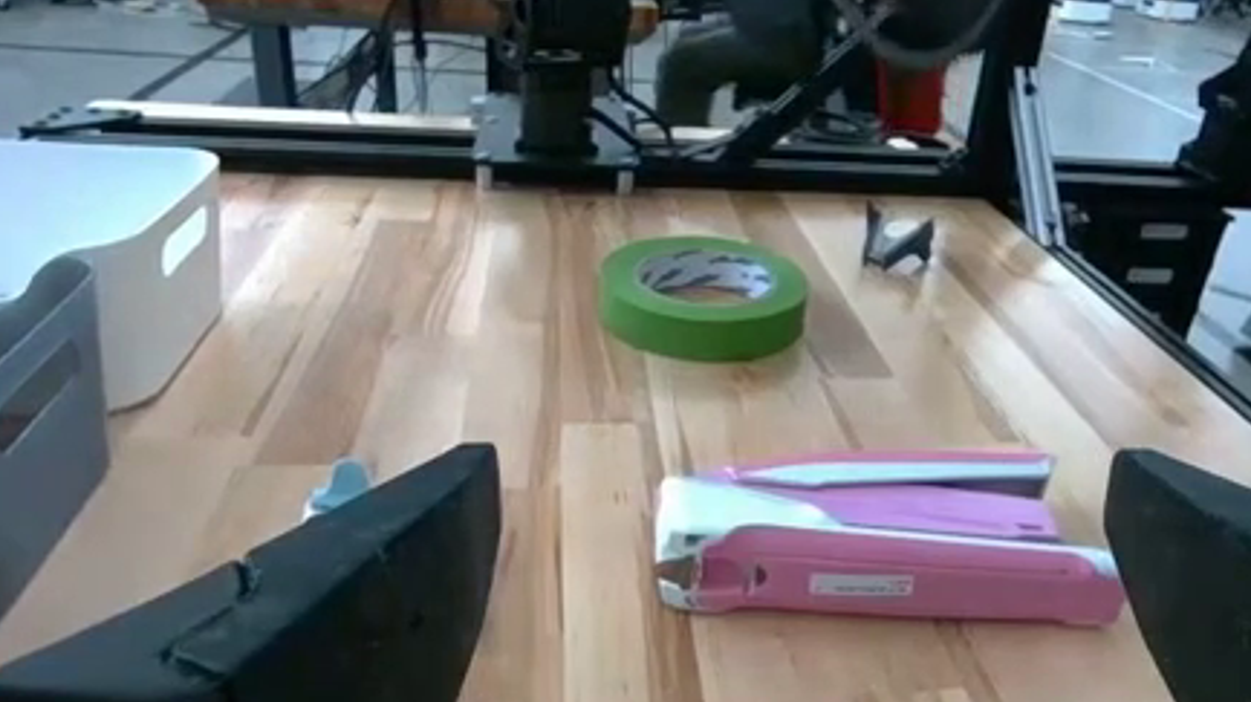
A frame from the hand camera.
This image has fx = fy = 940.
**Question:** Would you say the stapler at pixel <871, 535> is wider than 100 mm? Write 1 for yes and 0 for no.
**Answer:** 0

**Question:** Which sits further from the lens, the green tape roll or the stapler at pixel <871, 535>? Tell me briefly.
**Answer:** Looks like the green tape roll.

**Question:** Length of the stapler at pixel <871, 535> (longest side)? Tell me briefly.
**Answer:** Around 151 mm, longest side.

